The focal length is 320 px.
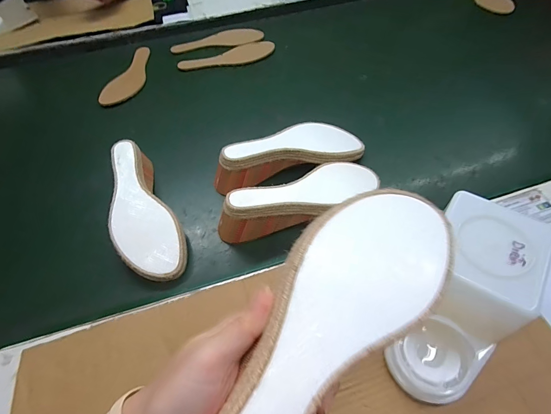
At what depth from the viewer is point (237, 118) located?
0.657 meters

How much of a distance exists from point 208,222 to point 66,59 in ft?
2.250

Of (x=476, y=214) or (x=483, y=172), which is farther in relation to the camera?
(x=483, y=172)

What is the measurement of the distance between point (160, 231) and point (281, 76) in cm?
46.9

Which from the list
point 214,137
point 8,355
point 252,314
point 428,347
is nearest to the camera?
point 252,314

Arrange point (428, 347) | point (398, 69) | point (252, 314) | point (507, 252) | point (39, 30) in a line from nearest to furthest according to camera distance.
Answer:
point (252, 314), point (507, 252), point (428, 347), point (398, 69), point (39, 30)

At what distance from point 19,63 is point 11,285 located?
2.200 ft

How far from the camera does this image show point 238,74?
73.0 cm

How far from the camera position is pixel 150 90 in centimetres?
71.8

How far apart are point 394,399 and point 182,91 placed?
26.87 inches

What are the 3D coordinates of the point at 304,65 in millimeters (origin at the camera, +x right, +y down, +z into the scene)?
(67, -327, 734)

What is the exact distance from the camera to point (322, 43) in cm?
79.0

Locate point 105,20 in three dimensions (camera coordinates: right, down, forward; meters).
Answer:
(-0.483, -0.531, 0.902)

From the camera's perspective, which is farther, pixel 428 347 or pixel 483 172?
pixel 483 172

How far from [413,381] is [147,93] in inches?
28.55

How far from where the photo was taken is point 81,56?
0.829 meters

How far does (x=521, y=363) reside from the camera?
0.323 m

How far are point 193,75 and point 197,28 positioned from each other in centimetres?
21.0

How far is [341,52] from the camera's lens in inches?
29.81

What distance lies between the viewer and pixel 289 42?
2.615ft

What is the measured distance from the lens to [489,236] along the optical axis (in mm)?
304

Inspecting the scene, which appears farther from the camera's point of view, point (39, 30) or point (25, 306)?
point (39, 30)

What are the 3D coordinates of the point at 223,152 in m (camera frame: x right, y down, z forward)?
(-0.079, -0.083, 0.482)
